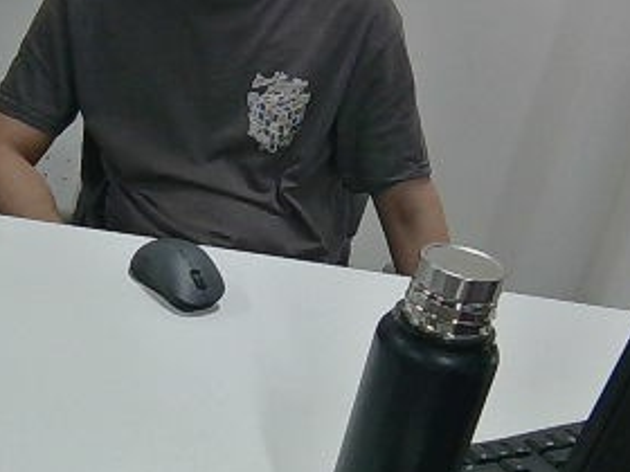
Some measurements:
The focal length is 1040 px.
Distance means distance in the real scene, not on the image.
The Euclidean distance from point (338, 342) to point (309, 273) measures 14.2cm.
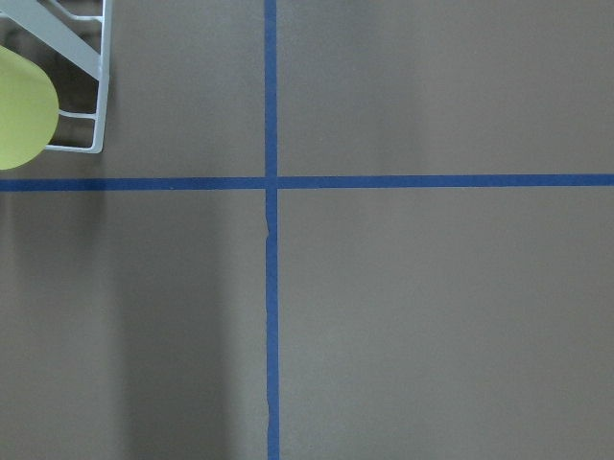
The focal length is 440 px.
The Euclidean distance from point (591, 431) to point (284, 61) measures 40.4cm.
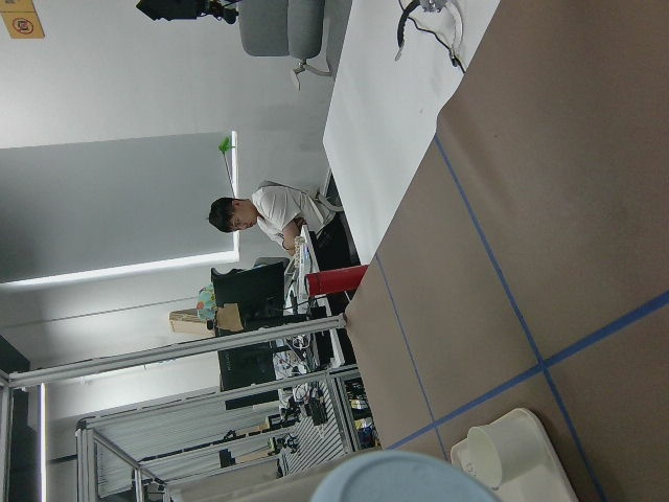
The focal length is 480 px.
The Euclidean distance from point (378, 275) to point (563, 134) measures 66.0cm.
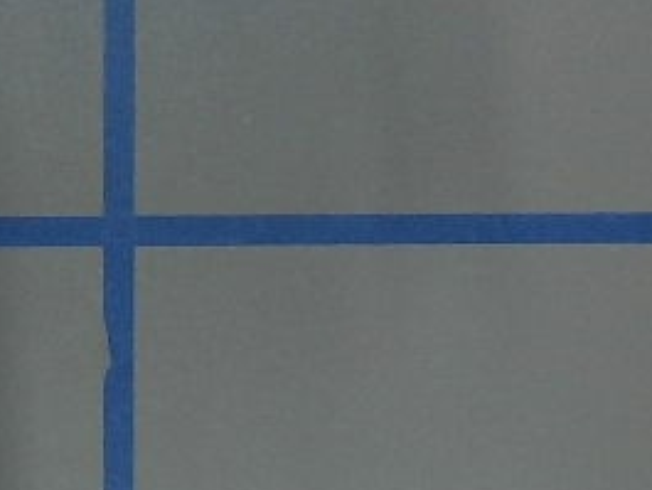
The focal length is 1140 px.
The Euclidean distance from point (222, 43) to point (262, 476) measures 14.0cm.
